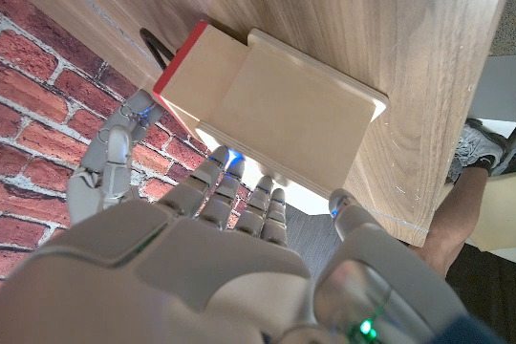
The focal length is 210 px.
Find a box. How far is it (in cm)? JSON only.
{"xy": [283, 100], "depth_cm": 19.9}
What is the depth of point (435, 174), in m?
0.29
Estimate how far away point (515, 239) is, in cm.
127.6
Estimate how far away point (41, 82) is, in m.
0.48
